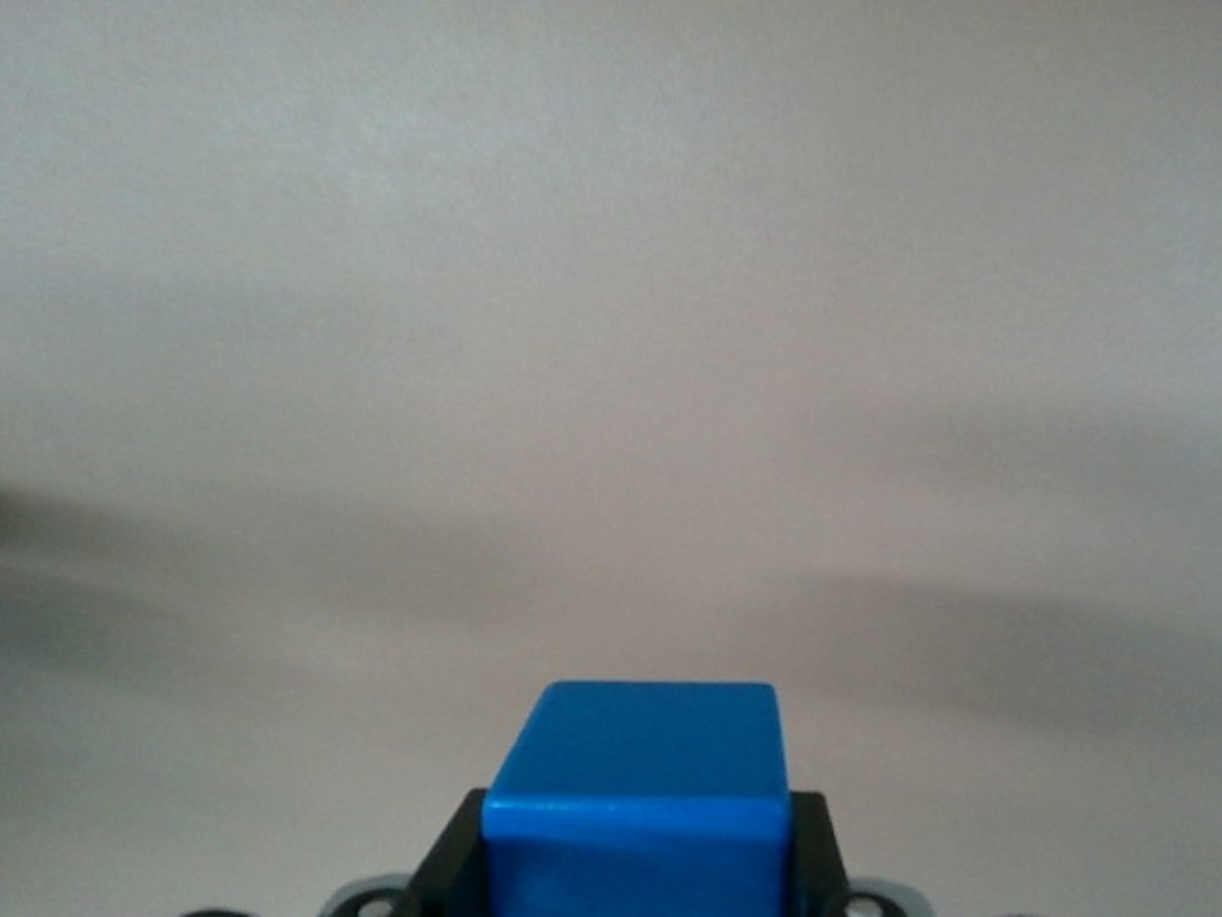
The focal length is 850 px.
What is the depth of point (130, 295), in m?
0.360
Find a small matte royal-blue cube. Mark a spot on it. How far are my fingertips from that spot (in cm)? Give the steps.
Where the fingertips would meet: at (651, 839), depth ≈ 16.4 cm
Small matte royal-blue cube: at (637, 810), depth ≈ 13.5 cm
Forward = object depth - fingertip depth = 13.5 - 16.4 = -2.9 cm
Right of the fingertips ≈ 0.0 cm
Down from the fingertips ≈ -1.5 cm
Total distance = √(forward² + right² + down²) = √((-2.9)² + 0.0² + (-1.5)²) = 3.3 cm
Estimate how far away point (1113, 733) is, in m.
0.373
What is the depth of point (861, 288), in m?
0.329
